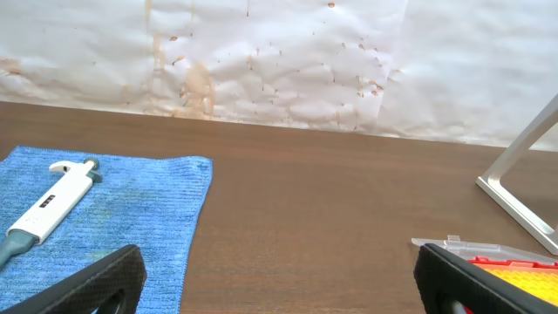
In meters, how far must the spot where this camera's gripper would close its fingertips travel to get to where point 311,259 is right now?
0.23

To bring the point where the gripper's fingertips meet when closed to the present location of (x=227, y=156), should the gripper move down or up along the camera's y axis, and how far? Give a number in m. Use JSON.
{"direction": "up", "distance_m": 0.038}

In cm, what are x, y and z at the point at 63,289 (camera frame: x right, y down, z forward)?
(-5.2, 3.2, 6.9)

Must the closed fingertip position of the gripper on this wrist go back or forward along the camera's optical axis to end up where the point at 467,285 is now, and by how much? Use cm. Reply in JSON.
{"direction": "back", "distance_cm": 2.9}

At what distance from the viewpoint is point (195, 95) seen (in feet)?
1.91

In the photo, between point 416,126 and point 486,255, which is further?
point 416,126

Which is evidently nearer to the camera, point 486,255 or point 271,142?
point 486,255

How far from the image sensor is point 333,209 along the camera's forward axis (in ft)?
1.28

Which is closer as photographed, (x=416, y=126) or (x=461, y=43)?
(x=461, y=43)

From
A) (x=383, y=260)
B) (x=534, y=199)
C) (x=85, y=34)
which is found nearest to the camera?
(x=383, y=260)

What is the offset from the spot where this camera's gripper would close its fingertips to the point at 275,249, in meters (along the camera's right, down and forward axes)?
(0.002, 0.068, 0.221)

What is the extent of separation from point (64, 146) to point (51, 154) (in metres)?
0.04

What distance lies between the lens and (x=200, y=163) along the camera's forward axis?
17.21 inches

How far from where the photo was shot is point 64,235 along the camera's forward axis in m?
0.30

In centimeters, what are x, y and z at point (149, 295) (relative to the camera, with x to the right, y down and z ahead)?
(-11.1, 12.3, 25.2)

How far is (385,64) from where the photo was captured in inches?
22.30

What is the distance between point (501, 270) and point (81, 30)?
709mm

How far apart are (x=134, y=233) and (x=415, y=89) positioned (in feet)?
1.90

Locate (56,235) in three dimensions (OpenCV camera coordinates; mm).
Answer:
(-228, 82, 294)

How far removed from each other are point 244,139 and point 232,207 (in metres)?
0.20

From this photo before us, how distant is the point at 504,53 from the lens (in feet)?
1.86

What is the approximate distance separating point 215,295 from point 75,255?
146mm

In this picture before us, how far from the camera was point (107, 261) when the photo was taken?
3.30 inches

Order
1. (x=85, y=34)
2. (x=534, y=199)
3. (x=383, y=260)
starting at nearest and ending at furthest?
1. (x=383, y=260)
2. (x=534, y=199)
3. (x=85, y=34)

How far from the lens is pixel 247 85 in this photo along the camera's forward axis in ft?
1.90

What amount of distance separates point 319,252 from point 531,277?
0.623 ft

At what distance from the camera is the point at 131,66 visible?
553 millimetres
